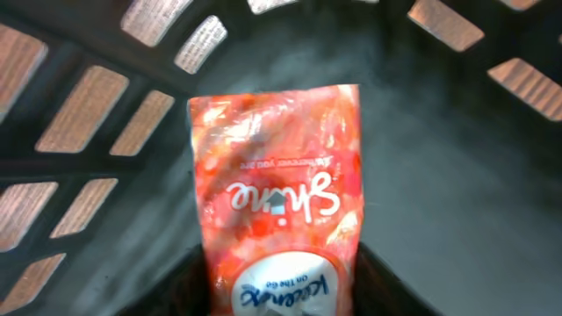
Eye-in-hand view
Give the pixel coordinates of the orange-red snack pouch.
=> x=277, y=183
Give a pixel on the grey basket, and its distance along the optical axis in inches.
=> x=457, y=158, 4.3 in
